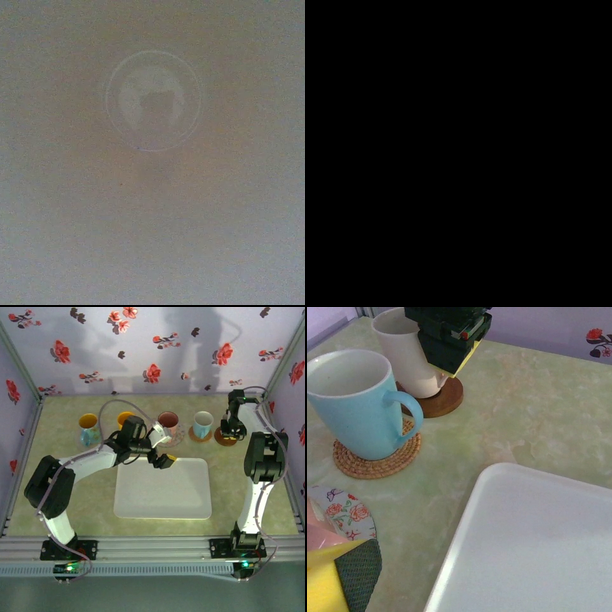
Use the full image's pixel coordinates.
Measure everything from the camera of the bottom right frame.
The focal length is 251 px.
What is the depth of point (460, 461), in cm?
32.0
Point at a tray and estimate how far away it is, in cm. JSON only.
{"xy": [560, 535], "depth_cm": 26.3}
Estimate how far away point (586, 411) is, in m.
0.400
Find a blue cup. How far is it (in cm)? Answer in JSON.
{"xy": [351, 408], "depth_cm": 22.6}
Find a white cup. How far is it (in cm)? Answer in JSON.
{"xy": [407, 351], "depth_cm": 29.9}
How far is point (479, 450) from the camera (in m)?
0.334
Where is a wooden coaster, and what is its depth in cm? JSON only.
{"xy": [449, 401], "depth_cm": 37.8}
